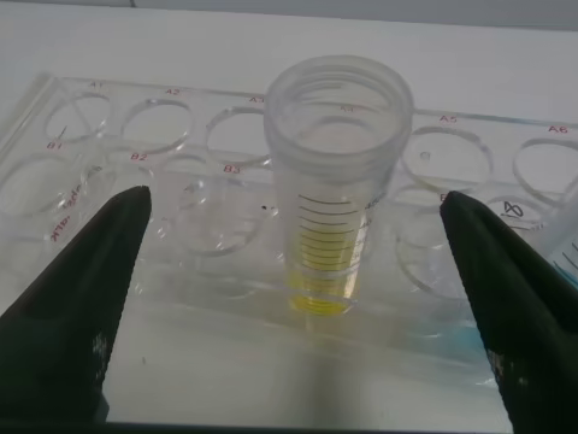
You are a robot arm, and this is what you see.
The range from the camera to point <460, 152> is 224 millimeters.
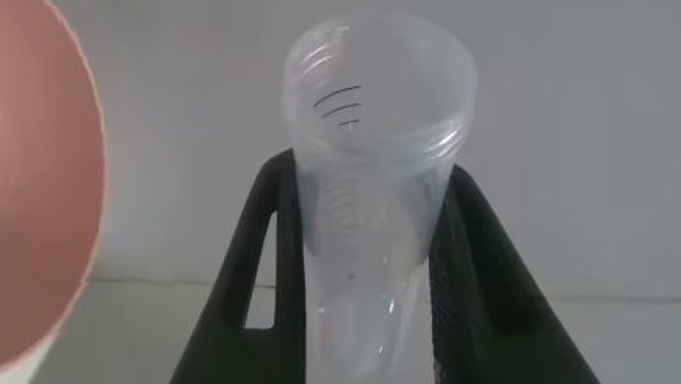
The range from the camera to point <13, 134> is 227 millimeters.
